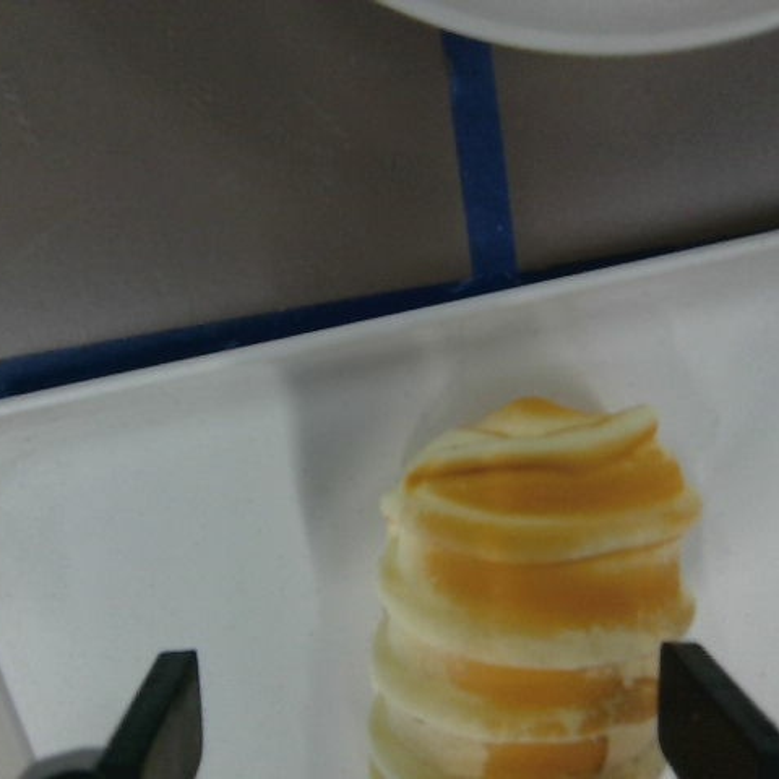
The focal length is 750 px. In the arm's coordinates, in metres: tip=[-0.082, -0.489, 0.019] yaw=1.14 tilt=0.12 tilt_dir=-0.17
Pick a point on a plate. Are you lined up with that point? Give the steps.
Plate: pixel (75, 531)
Going straight down, the gripper lands at: (425, 666)
Offset right in the picture ≈ -0.078 m
Offset up in the picture ≈ 0.025 m
Picture right, in the arm's axes = (cos(yaw), sin(yaw)) = (cos(1.14), sin(1.14)) = (0.418, 0.909)
Picture up, in the arm's axes = (-sin(yaw), cos(yaw)) = (-0.909, 0.418)
Move = offset right × picture right + offset up × picture up = -0.078 × (0.418, 0.909) + 0.025 × (-0.909, 0.418) = (-0.055, -0.060) m
Goal = tip + move = (-0.082, -0.489) + (-0.055, -0.060) = (-0.137, -0.549) m
Length of the move = √((-0.055)² + (-0.060)²) = 0.081 m
Lined up (within 0.02 m)? 0.081 ≥ 0.02, so no
